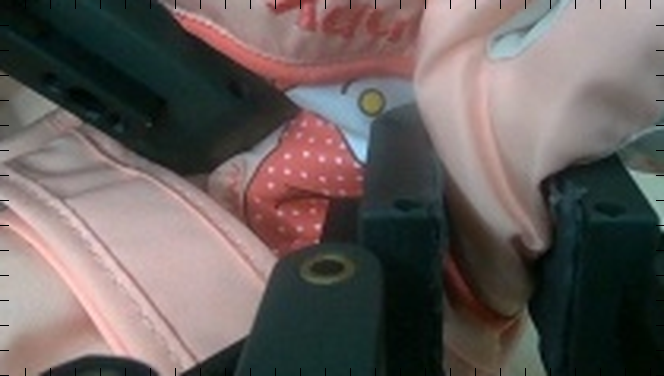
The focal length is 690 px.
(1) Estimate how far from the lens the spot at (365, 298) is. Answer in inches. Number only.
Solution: 2.6
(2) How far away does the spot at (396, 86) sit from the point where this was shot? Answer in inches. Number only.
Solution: 4.3
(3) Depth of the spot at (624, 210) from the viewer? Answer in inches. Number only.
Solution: 2.9
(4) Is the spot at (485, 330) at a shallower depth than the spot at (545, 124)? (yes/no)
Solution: No.
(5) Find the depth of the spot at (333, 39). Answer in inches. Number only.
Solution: 3.9
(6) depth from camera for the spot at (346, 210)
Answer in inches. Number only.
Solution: 3.6
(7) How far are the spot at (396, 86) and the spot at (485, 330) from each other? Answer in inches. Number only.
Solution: 1.6
